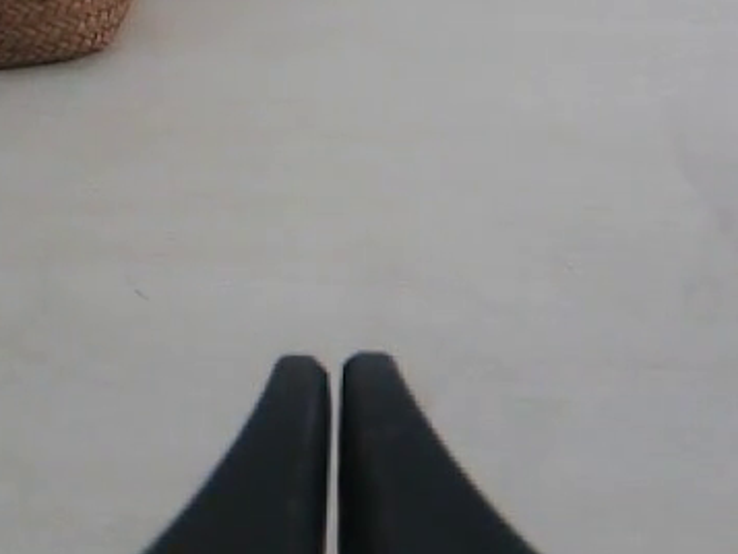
The surface at x=286, y=480 has a depth from the camera of 9 cm.
distance from the surface at x=286, y=480 to the surface at x=29, y=437 is roughly 27 cm
As the crow flies, the surface at x=656, y=317 to the surface at x=34, y=201 is 26 cm.
